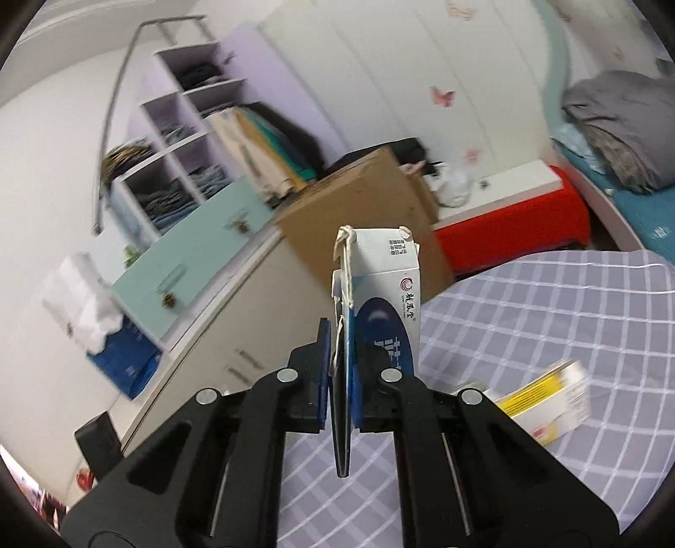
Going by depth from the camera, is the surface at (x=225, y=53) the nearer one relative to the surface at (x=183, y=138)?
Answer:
No.
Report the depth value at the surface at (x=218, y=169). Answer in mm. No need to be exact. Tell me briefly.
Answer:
Maybe 1049 millimetres.
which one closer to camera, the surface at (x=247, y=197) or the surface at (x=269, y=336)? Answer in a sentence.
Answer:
The surface at (x=269, y=336) is the nearer one.
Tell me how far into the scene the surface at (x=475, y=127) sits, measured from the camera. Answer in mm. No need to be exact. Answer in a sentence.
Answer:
Its depth is about 1072 millimetres.
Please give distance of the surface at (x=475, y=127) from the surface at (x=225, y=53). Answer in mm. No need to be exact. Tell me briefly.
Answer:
Around 1514 millimetres, point to point.
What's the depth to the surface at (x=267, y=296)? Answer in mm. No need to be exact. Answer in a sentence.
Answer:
That's 926 millimetres.
